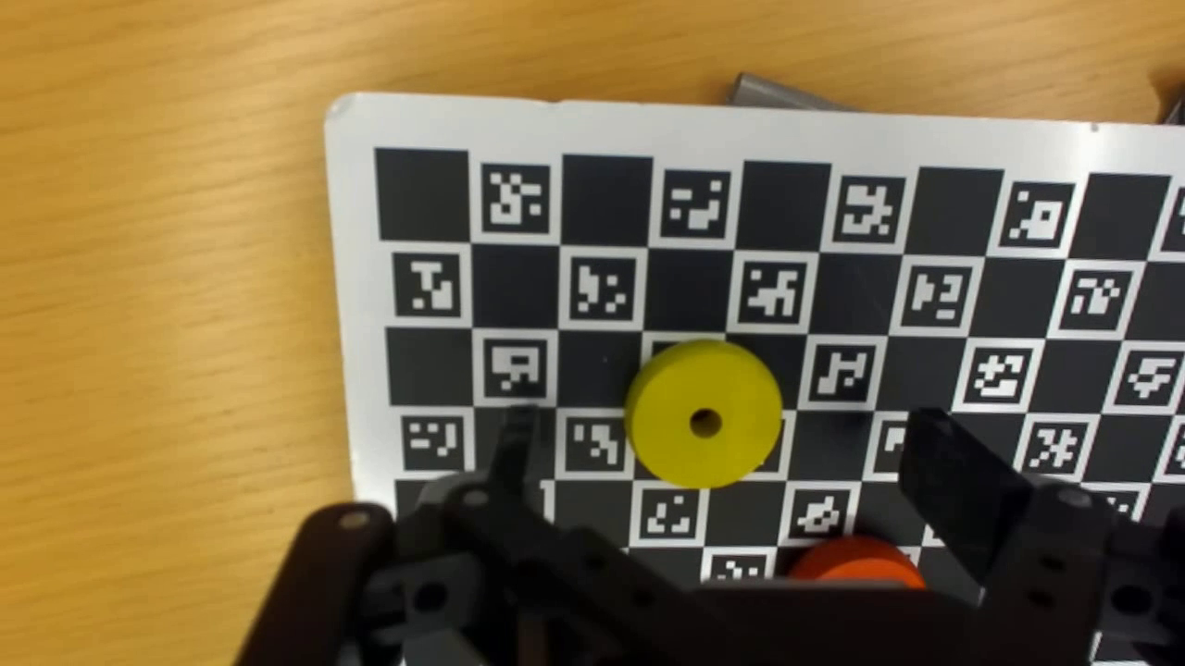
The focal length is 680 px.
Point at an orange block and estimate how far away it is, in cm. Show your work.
Pixel: (856, 560)
Edges: (801, 555), (913, 563)
Span in pixels = √((913 − 801)² + (563 − 555)²) = 112 px
Real span ≈ 2.8 cm
Distance from the camera = focal length × real span ÷ span in pixels = 680 × 2.8 ÷ 112 = 17.0 cm
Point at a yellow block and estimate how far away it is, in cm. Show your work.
Pixel: (676, 417)
Edges: (624, 414), (781, 414)
Span in pixels = 781 − 624 = 157 px
Real span ≈ 3.7 cm
Distance from the camera = focal length × real span ÷ span in pixels = 680 × 3.7 ÷ 157 = 16.0 cm
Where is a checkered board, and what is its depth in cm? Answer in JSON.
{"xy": [518, 125], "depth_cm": 14.5}
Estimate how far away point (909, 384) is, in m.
0.169
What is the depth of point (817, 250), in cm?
15.7
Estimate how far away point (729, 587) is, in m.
0.098
